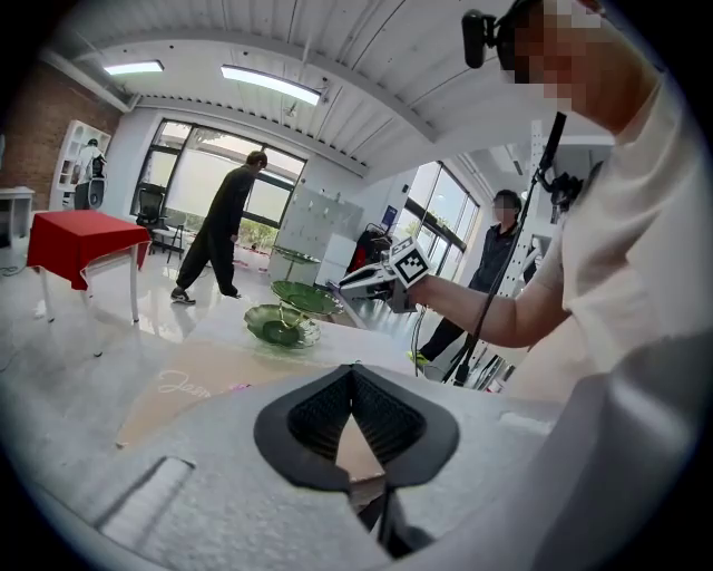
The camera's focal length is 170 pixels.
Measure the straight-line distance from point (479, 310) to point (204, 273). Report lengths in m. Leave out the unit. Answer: 3.29
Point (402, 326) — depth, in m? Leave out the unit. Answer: 2.84
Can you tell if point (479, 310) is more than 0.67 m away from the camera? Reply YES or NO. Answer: NO
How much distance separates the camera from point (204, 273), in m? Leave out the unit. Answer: 2.22
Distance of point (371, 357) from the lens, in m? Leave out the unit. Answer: 0.61
